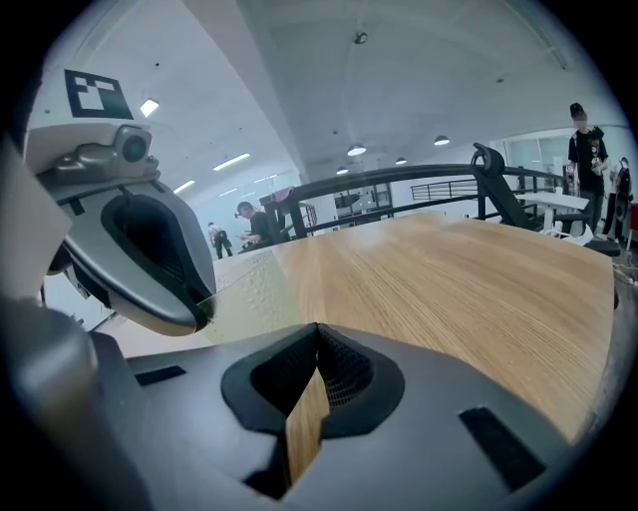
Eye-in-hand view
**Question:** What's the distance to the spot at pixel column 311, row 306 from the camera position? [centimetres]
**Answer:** Approx. 21.5 centimetres

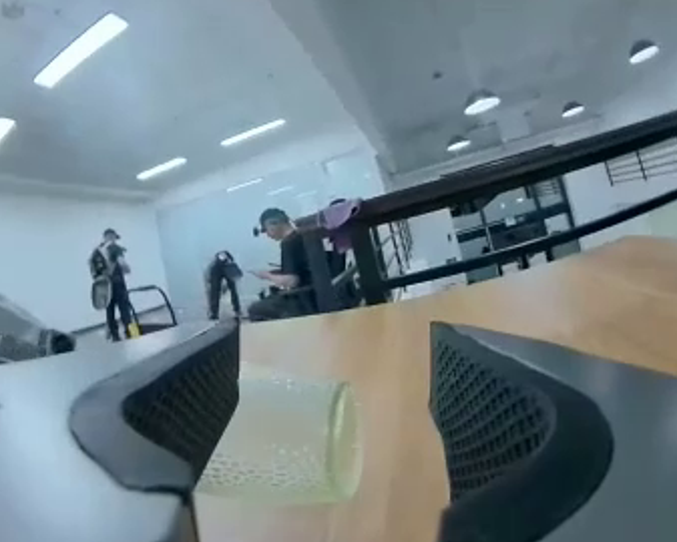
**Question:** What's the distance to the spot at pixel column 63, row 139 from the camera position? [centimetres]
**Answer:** Approx. 370.0 centimetres

